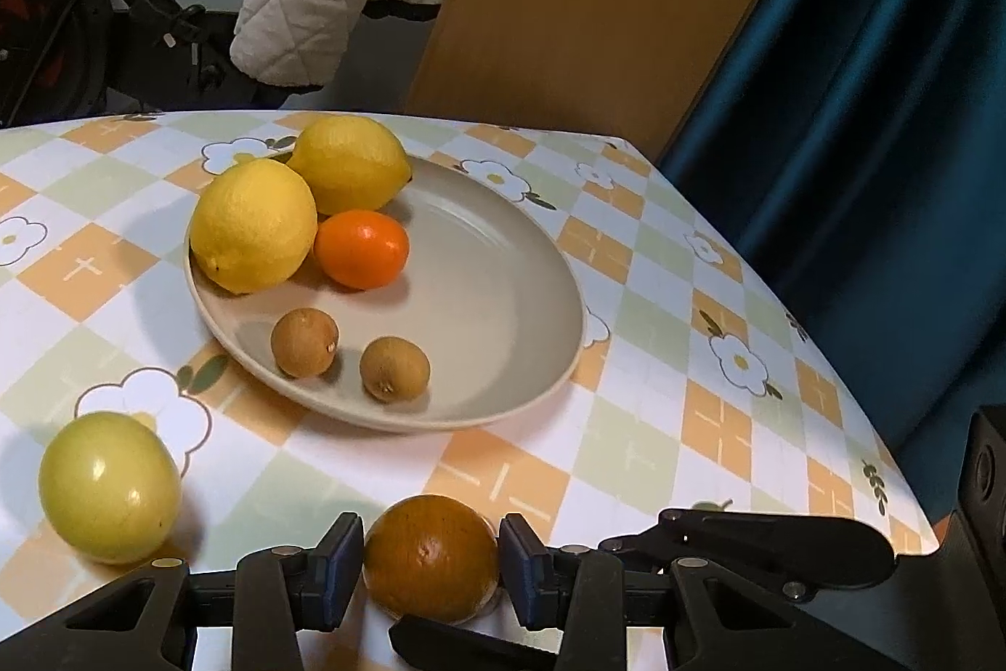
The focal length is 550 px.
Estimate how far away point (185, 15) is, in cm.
58.8
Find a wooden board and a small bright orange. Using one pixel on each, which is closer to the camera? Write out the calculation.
Wooden board: at (595, 19), depth ≈ 46.4 cm
Small bright orange: at (362, 246), depth ≈ 23.7 cm
Compare the depths: 23.7 < 46.4
Closer: small bright orange
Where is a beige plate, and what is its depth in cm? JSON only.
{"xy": [487, 295], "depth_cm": 28.6}
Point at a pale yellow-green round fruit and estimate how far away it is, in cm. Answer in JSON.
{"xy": [107, 479], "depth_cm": 13.5}
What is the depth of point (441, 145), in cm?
39.4
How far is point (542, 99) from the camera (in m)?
0.553
